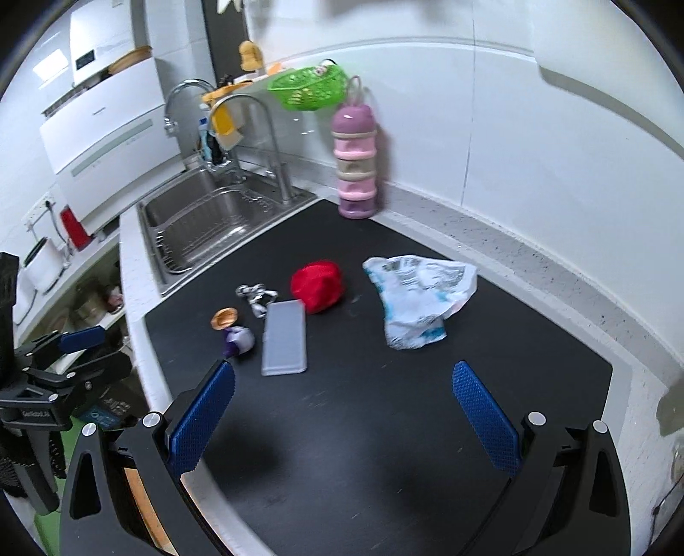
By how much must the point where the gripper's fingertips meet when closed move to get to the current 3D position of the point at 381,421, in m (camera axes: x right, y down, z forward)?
(0.037, 0.100, 0.122)

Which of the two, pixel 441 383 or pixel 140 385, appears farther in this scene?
pixel 140 385

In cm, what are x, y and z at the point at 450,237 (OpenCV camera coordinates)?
(18.7, -9.4, 43.3)

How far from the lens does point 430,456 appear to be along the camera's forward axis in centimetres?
21.7

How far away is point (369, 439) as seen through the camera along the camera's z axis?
23.8 cm

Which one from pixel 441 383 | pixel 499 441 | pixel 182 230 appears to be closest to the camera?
pixel 499 441

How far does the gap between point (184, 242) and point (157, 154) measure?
50.3 cm

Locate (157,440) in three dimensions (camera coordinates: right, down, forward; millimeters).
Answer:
(-57, 45, 54)

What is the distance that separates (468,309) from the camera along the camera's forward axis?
0.333m

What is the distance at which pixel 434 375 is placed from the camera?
0.912 ft

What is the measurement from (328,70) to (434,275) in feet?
1.390

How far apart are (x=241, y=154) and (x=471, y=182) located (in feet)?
2.780

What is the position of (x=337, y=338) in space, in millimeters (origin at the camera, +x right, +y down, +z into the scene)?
(-9, 60, 325)

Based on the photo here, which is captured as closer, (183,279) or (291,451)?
(291,451)

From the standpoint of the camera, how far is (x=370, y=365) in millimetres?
296

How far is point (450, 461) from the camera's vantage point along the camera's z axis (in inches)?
8.27

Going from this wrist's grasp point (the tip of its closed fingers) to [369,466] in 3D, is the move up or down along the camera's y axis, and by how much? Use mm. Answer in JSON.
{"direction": "down", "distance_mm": 138}

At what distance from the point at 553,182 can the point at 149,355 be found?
2.106 feet

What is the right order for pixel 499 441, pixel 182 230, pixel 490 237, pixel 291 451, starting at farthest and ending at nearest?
pixel 182 230
pixel 490 237
pixel 291 451
pixel 499 441

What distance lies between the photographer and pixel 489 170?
1.024 feet

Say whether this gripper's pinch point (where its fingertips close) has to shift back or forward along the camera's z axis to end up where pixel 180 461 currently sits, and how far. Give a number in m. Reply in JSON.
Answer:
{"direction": "back", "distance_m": 0.074}

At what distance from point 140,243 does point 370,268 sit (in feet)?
2.206

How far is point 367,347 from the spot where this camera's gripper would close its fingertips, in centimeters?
18.9

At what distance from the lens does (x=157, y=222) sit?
2.824 ft

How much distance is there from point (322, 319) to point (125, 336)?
4.696 ft

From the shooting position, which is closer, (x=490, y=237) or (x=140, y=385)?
(x=490, y=237)

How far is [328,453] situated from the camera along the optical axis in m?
0.232
